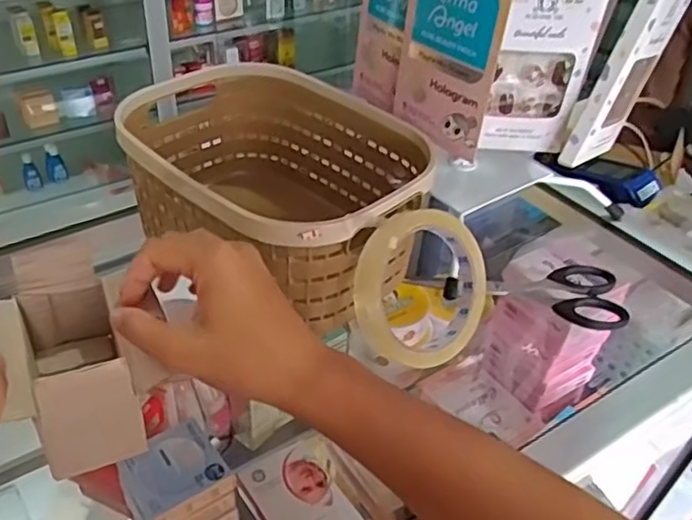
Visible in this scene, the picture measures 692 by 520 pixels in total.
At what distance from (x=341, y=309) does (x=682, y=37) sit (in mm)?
2099

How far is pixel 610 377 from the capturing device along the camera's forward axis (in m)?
0.74

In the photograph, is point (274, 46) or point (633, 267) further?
point (274, 46)

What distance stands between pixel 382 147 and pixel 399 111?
0.092 ft

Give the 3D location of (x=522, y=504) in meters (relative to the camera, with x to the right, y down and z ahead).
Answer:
(0.082, 0.114, 0.307)

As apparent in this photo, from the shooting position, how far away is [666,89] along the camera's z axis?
2284 millimetres

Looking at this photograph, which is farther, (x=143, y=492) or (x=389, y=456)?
(x=143, y=492)

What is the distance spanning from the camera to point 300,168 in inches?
21.96

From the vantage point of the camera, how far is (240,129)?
554 millimetres

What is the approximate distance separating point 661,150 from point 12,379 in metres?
1.11

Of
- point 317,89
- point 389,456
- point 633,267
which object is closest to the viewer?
point 389,456

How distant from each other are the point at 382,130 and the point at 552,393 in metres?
0.31

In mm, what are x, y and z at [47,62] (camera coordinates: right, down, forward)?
(-771, -508, 1661)

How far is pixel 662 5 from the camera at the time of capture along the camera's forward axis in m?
0.40

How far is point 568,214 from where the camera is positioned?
1.932ft

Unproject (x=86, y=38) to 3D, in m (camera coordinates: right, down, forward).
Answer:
(-0.677, -0.575, 1.684)

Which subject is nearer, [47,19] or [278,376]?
[278,376]

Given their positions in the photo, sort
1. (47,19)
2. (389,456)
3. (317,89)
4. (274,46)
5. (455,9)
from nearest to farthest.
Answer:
1. (389,456)
2. (455,9)
3. (317,89)
4. (47,19)
5. (274,46)

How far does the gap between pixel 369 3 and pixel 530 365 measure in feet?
1.14

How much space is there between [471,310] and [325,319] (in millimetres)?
95

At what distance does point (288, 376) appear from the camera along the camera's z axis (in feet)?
1.04

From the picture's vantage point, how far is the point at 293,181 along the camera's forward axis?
0.56m

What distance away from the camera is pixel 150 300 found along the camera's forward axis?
1.219 feet
